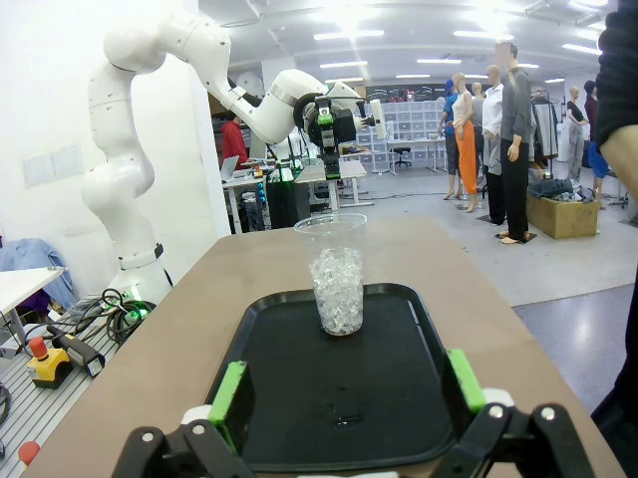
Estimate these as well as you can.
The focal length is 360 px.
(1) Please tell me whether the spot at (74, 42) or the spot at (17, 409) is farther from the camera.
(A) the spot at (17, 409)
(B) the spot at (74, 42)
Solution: (B)
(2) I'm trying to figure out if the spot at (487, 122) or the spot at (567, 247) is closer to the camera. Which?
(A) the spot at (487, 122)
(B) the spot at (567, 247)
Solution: (B)
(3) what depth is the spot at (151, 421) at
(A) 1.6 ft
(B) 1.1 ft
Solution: (B)
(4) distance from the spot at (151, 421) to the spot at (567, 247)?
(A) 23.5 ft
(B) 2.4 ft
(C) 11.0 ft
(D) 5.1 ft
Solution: (C)
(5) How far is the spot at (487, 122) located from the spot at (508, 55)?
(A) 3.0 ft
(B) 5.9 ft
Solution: (A)
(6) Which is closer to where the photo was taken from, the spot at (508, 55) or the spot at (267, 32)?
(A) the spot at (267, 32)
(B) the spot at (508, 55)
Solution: (B)
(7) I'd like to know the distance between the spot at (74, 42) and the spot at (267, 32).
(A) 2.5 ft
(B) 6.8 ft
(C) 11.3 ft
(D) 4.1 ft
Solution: (C)
